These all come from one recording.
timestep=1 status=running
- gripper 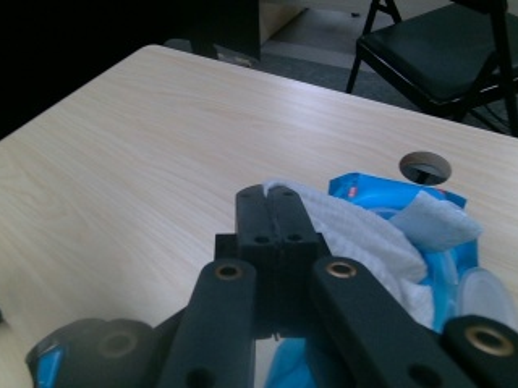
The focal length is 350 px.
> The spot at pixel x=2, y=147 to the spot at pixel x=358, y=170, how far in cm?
51.7 cm
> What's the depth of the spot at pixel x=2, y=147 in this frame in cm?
50.8 cm
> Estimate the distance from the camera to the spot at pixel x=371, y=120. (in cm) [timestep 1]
44.1 cm
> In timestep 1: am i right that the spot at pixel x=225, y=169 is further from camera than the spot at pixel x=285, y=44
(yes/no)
no
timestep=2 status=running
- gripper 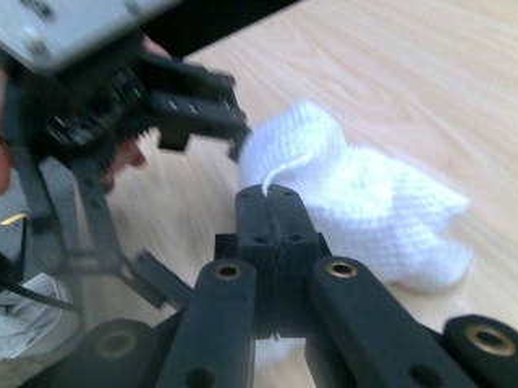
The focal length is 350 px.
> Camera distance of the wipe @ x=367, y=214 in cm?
14.1 cm
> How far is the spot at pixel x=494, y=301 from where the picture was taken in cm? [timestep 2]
17.1 cm
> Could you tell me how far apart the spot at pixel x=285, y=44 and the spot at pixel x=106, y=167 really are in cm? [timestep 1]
163.4 cm
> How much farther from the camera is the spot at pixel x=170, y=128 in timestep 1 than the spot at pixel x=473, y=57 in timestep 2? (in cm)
20.0 cm
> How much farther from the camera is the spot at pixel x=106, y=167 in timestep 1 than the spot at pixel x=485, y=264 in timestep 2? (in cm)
26.4 cm
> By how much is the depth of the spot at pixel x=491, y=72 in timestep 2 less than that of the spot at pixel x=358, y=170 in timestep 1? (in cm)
12.3 cm
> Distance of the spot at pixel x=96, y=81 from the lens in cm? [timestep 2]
14.3 cm
